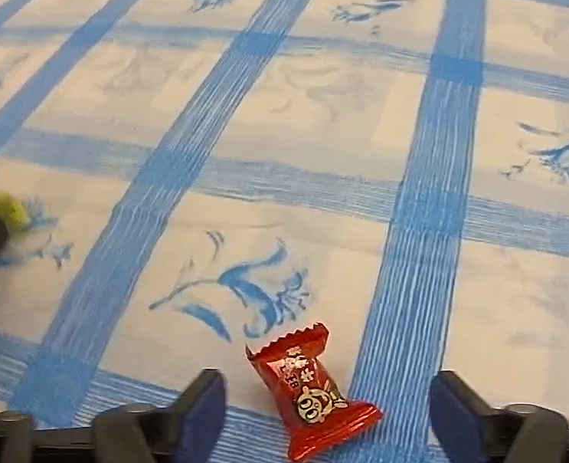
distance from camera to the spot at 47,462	7.9 cm
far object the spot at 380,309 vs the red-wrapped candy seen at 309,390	The spot at 380,309
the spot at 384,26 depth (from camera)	32.6 cm
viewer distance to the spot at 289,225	22.9 cm
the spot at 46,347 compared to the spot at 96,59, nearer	The spot at 46,347
